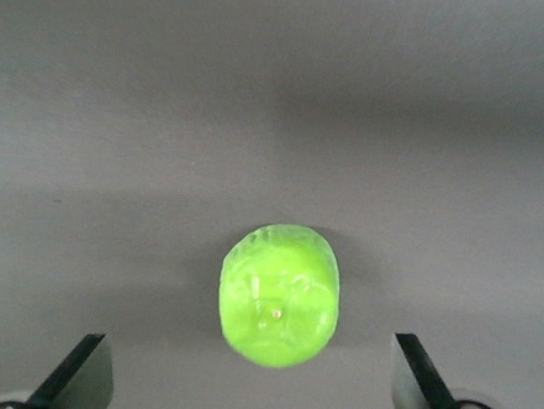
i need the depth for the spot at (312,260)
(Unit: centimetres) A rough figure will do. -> 24 centimetres.
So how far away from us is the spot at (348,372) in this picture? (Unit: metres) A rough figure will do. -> 0.31 metres.
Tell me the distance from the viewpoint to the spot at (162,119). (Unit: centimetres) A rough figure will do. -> 30 centimetres.
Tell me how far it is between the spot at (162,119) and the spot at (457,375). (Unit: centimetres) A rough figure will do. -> 25 centimetres.
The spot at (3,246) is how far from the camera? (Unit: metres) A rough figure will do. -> 0.31 metres.
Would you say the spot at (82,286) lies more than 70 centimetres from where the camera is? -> No.
